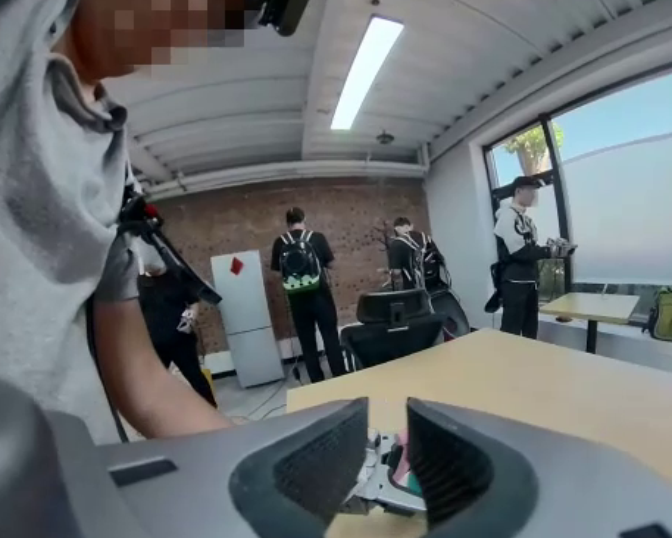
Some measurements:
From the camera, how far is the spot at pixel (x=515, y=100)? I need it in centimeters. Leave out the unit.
152.1

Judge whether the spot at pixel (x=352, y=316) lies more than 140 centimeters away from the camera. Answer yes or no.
Yes

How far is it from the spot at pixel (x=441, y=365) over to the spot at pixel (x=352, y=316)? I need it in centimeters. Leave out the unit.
247.8

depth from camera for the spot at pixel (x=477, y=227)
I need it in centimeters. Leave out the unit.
246.0

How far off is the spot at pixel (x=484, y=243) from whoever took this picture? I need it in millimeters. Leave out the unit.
2364

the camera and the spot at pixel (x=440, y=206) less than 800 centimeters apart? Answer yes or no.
Yes

